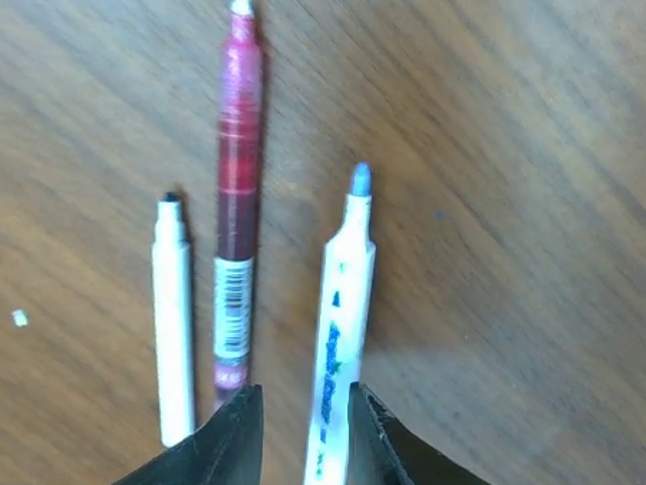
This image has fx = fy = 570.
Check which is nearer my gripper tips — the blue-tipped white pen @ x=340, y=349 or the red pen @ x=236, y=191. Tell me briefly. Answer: The blue-tipped white pen is the nearer one.
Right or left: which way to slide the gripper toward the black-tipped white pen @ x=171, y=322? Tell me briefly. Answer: Pretty sure it's left.
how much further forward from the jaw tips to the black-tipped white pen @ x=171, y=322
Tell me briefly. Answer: 0.023 m.
